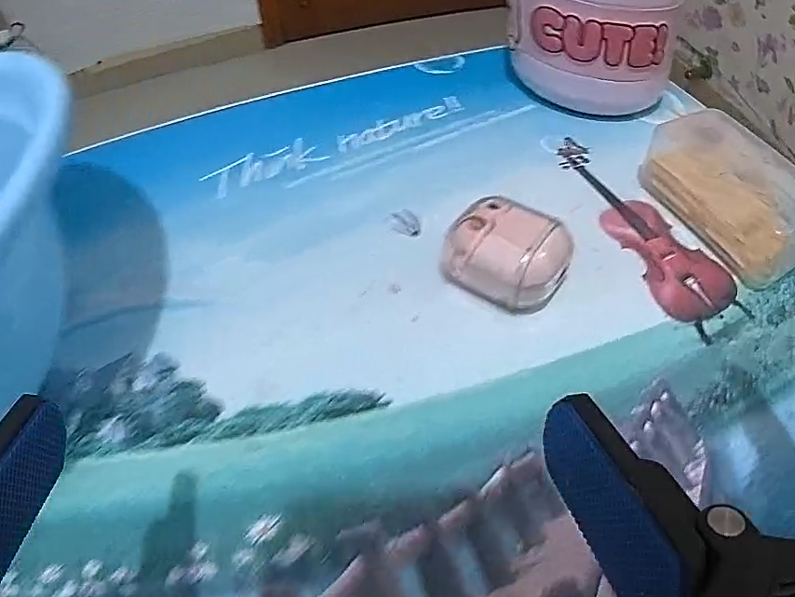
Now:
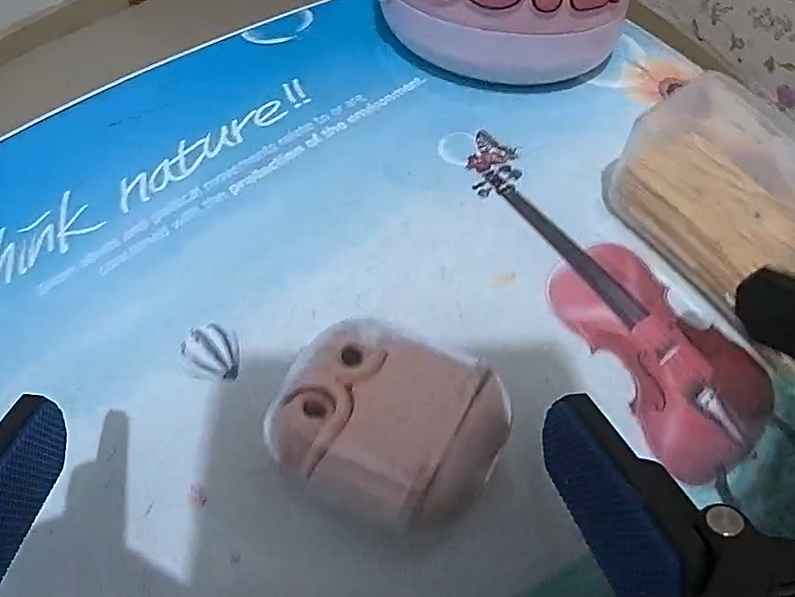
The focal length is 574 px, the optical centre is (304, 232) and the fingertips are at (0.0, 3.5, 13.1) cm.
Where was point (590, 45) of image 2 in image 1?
[641, 92]
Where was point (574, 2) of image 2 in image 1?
[630, 61]
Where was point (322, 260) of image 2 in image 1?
[472, 186]
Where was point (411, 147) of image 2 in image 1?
[525, 139]
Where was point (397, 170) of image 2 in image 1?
[516, 151]
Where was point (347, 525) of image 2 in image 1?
[481, 301]
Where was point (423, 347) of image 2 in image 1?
[528, 209]
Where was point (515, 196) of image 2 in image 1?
[584, 171]
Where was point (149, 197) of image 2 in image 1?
[360, 147]
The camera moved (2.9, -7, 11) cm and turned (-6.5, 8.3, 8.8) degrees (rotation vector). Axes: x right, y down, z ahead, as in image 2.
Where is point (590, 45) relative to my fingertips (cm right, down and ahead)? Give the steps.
Match in image 1: (641, 92)
Lens distortion: too large to triangulate
Depth ≈ 18.4 cm
Right of the camera ≈ 10.5 cm
Down from the camera ≈ -6.9 cm
From the fingertips = (right, down, depth) - fingertips = (10.5, -6.9, 18.4) - (0.0, 3.5, 13.1) = (10.5, -10.4, 5.3) cm
Is that point where the fingertips would close? no
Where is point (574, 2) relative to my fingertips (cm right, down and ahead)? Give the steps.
Match in image 1: (630, 61)
Lens distortion: too large to triangulate
Depth ≈ 16.5 cm
Right of the camera ≈ 9.0 cm
Down from the camera ≈ -7.7 cm
From the fingertips = (right, down, depth) - fingertips = (9.0, -7.7, 16.5) - (0.0, 3.5, 13.1) = (9.0, -11.2, 3.4) cm
Is that point where the fingertips would close? no
